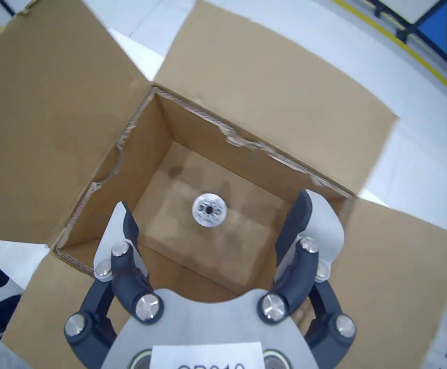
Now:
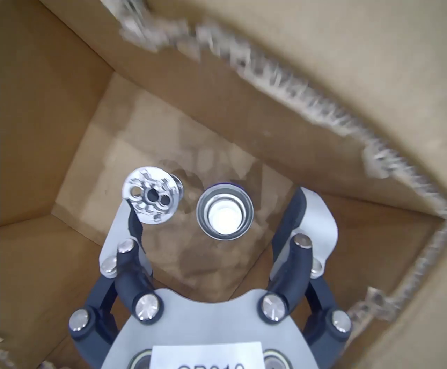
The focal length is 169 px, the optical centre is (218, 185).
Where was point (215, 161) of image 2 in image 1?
[237, 190]
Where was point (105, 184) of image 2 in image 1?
[166, 209]
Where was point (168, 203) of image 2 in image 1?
[219, 214]
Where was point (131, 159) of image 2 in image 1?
[184, 191]
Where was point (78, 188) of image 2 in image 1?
[146, 213]
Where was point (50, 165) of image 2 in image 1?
[136, 196]
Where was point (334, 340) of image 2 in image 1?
on the gripper
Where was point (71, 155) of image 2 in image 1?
[144, 190]
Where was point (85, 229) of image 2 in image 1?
[149, 242]
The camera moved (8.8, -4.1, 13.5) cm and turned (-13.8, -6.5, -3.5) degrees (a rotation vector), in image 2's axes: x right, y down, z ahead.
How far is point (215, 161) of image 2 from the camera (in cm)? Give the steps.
Same point in image 1: (237, 190)
Lens distortion: small
Without the rotation = (237, 190) rotated by (13.8, 6.5, 3.5) degrees = (258, 150)
Disparity in x = 258 - 215 = 43 px
Pixels from centre = 258 - 218 = 40 px
Depth = (focal length * move right - pixels from centre * move ahead) / disparity = (169 * 8.8 - 40 * 13.5) / 43 = (1487.2 - 540) / 43 = 947.2 / 43 = 22.0 cm
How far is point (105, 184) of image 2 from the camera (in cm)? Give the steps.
Same point in image 1: (166, 209)
Lens distortion: small
Without the rotation = (166, 209) rotated by (13.8, 6.5, 3.5) degrees = (186, 165)
Disparity in x = 186 - 105 = 81 px
Pixels from centre = 186 - 218 = -32 px
Depth = (focal length * move right - pixels from centre * move ahead) / disparity = (169 * 8.8 - (-32) * 13.5) / 81 = (1487.2 - (-432)) / 81 = 1919.2 / 81 = 23.7 cm
